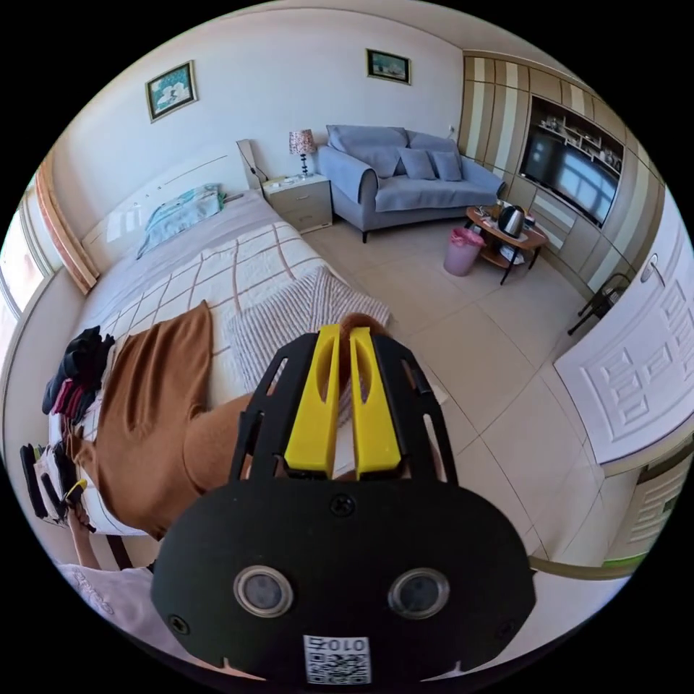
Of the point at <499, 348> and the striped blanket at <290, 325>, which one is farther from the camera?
point at <499, 348>
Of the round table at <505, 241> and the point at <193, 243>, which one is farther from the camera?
round table at <505, 241>
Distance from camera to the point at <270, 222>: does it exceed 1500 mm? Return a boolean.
False
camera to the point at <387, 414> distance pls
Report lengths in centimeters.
7.3
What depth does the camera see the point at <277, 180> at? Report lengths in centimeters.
148.8
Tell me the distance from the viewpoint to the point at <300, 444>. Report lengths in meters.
0.064
